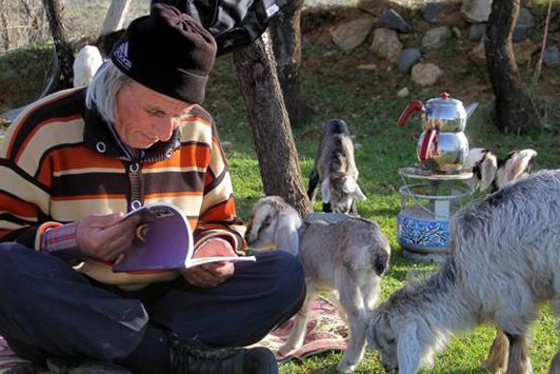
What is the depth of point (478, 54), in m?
11.609
